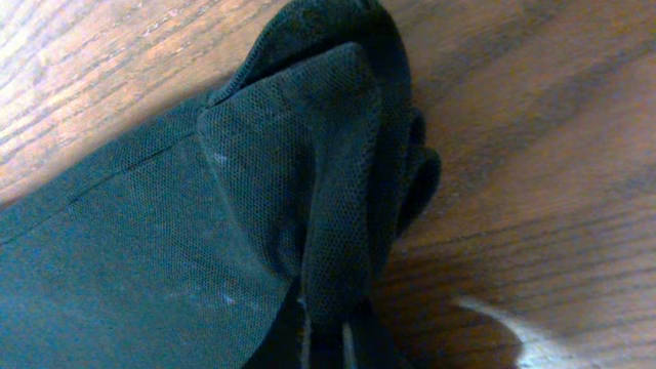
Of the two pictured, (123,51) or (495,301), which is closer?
(495,301)

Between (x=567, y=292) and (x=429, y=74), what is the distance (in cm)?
6.3

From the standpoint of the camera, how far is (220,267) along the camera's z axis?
0.108m

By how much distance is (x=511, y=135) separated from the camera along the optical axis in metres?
0.080

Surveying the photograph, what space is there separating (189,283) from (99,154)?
59 millimetres

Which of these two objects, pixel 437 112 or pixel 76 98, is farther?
pixel 76 98

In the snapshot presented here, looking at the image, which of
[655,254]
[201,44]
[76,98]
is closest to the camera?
[655,254]

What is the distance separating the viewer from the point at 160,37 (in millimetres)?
110

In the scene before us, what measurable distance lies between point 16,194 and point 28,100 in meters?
0.042

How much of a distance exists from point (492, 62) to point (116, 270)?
14.2 cm

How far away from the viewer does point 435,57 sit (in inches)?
3.28

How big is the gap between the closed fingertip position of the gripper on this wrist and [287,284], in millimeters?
13

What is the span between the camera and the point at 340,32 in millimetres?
85

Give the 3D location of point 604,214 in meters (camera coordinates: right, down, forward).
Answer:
(0.064, 0.007, 0.076)

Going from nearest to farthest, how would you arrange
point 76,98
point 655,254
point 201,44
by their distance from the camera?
point 655,254 < point 201,44 < point 76,98

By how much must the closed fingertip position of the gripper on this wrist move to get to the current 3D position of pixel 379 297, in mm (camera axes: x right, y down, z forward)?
(16, -2, 1)

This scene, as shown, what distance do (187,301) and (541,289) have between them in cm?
10.8

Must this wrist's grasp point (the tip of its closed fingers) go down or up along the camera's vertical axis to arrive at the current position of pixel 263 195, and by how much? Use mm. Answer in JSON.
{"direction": "up", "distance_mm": 31}

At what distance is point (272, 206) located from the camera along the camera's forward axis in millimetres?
94

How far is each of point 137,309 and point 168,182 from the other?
0.052 m

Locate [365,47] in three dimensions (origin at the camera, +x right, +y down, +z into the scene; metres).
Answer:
(0.010, -0.035, 0.085)

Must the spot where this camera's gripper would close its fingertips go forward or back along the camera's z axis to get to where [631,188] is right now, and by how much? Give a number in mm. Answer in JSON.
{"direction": "back", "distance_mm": 21}

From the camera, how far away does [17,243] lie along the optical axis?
0.471ft

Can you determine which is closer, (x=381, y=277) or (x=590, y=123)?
(x=590, y=123)

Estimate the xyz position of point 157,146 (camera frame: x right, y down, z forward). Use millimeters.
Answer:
(-57, -12, 112)

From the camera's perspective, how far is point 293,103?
0.089 metres

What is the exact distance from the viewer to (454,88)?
8.3 centimetres
